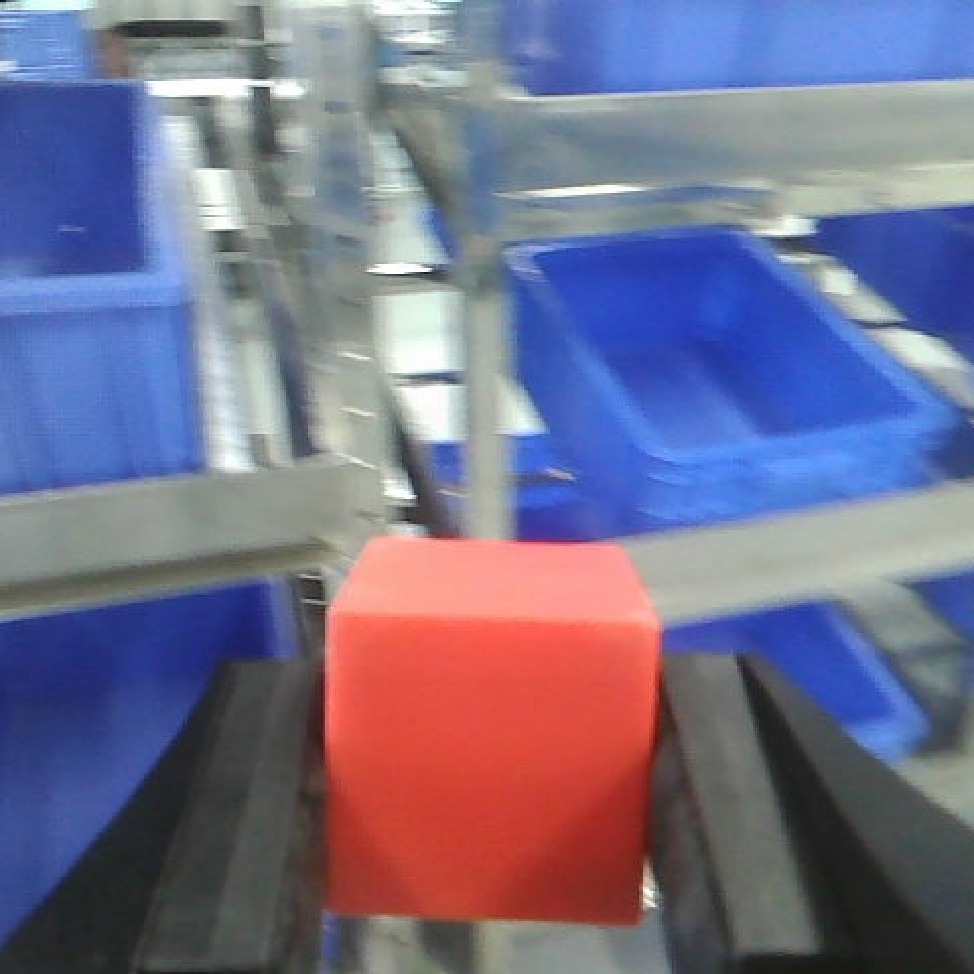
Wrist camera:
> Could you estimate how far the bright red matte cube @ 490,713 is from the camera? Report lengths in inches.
3.9 inches.
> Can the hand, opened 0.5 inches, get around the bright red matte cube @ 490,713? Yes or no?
No.
